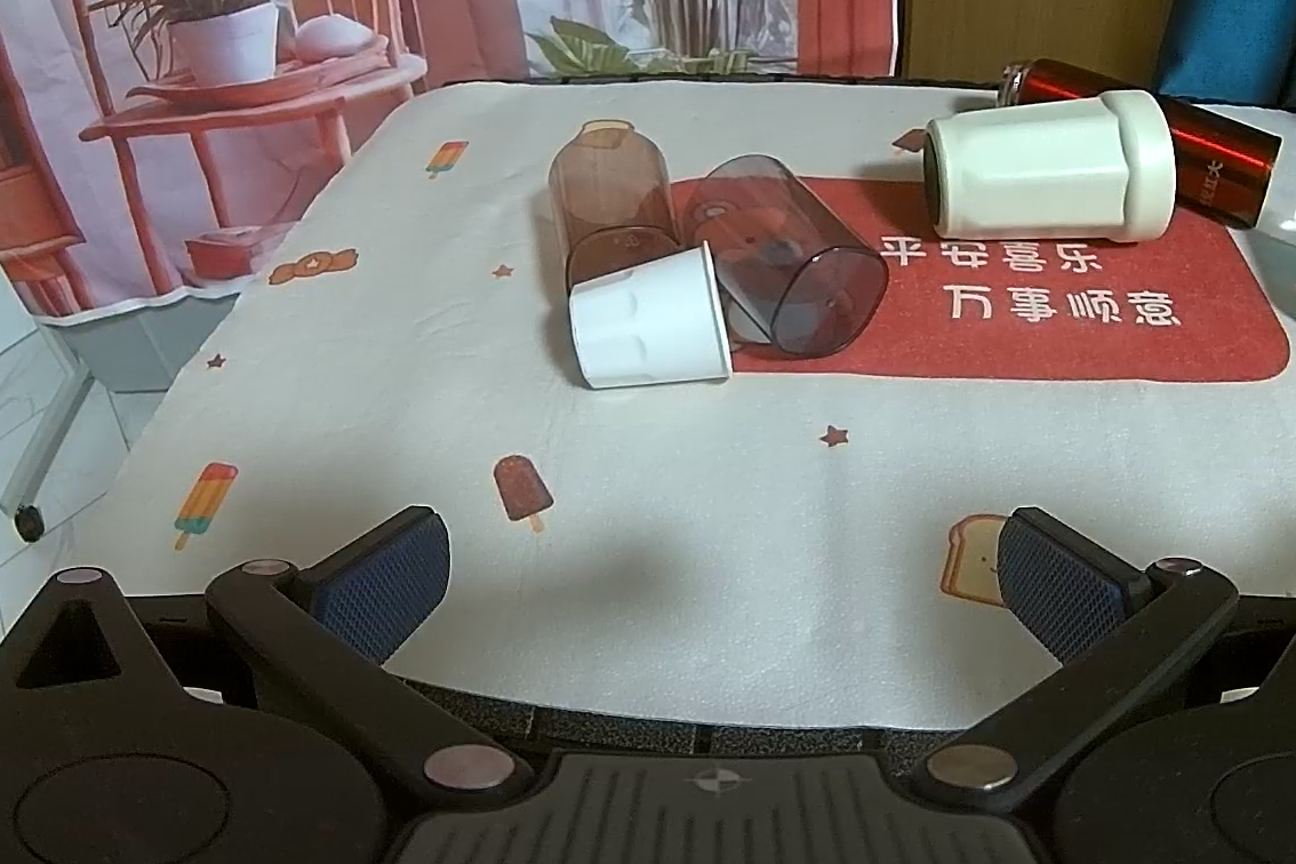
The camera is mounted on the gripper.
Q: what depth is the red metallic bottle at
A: 46.6cm.
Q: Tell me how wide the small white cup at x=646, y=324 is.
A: 6.9cm.
